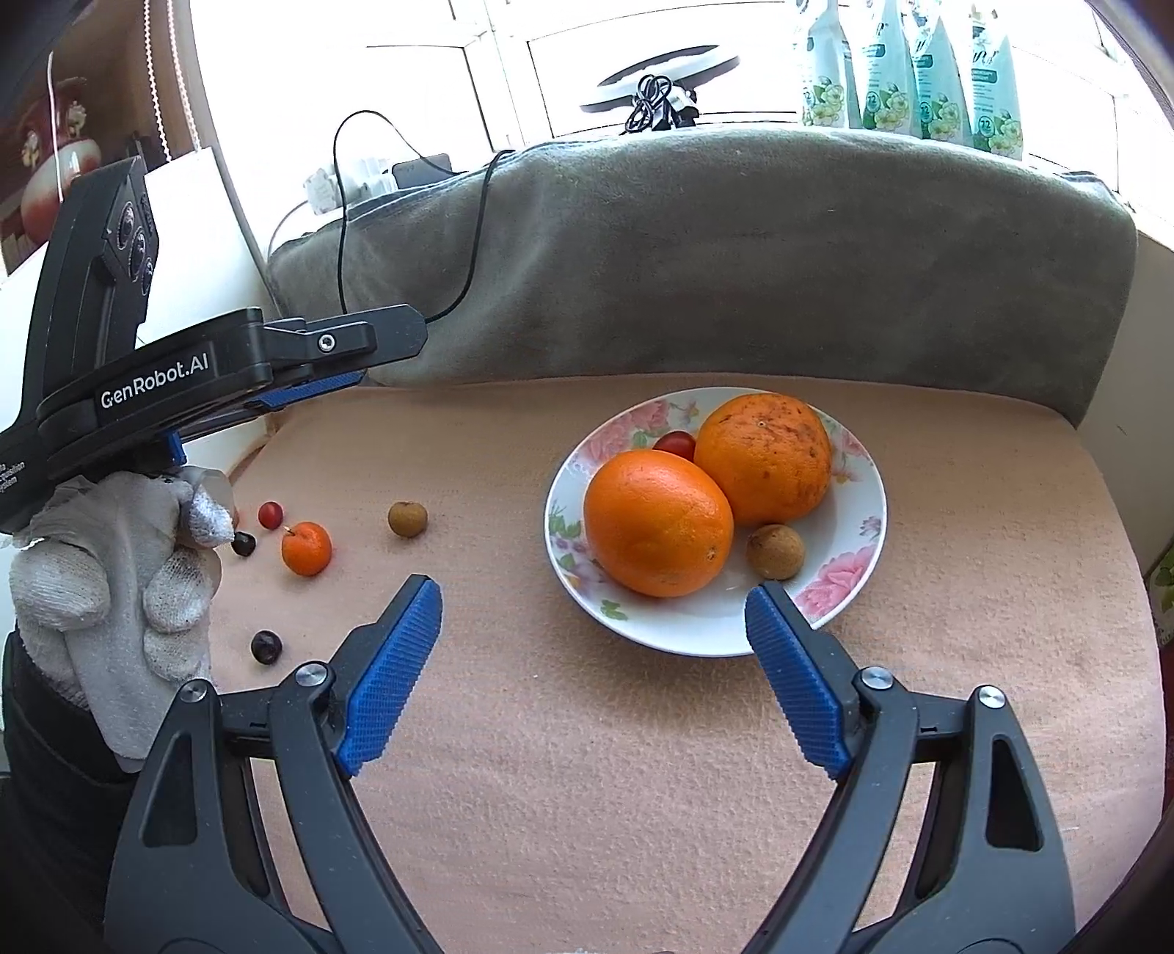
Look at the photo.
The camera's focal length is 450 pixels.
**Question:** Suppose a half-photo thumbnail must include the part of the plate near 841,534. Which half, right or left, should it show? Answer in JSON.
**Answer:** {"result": "right"}

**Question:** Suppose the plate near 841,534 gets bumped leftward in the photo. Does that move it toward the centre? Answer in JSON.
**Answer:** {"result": "yes"}

